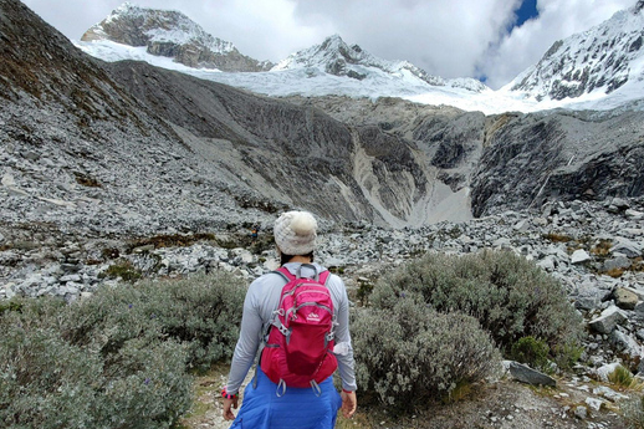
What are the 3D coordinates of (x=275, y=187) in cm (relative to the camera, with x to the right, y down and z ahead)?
(-555, -353, 5237)

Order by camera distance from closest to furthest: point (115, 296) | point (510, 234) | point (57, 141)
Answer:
point (115, 296), point (510, 234), point (57, 141)

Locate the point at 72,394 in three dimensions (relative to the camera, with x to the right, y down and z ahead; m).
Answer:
(-1.62, 1.18, 2.93)

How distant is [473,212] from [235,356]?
73.7 metres

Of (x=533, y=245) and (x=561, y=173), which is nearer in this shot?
(x=533, y=245)

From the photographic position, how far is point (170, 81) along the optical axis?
2930 inches

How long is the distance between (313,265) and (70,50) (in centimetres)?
4679

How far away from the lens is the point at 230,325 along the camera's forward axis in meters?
6.28

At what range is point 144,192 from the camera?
2684cm

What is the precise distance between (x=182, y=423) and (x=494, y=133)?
268 ft

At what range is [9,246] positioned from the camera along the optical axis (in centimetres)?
1254

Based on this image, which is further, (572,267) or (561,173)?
(561,173)

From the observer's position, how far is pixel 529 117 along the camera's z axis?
66509 mm

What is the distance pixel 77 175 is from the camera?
24490 mm

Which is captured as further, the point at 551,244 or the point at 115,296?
the point at 551,244

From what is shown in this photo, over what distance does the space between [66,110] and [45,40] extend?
1082cm

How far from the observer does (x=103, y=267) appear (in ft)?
36.1

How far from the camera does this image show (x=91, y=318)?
5260 millimetres

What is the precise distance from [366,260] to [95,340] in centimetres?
1100

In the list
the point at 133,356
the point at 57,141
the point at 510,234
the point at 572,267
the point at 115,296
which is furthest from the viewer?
the point at 57,141

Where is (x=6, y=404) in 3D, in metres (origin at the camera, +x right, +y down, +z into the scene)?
(-2.01, 1.23, 2.93)

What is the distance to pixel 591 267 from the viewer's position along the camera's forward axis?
10.9 metres

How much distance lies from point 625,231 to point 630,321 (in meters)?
9.78
